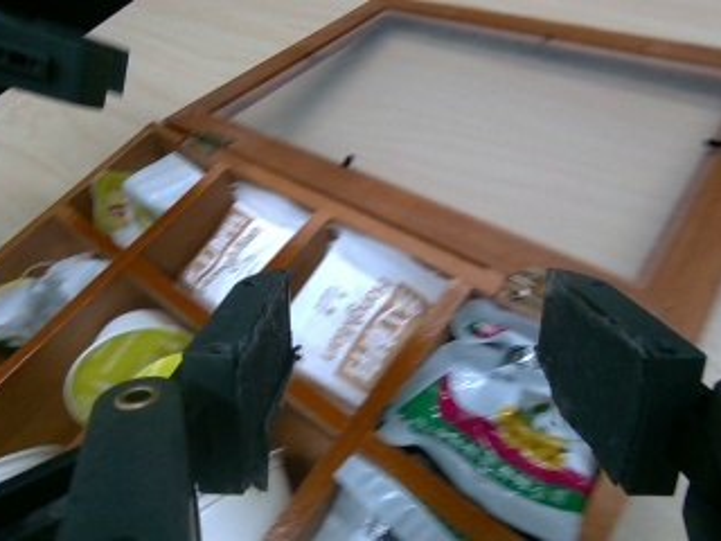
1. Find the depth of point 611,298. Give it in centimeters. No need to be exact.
8
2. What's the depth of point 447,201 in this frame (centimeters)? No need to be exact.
25
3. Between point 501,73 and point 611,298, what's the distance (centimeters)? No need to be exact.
25
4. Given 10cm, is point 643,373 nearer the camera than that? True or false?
true
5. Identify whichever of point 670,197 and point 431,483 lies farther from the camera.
point 670,197
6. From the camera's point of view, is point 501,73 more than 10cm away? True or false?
true
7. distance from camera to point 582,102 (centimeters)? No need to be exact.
26
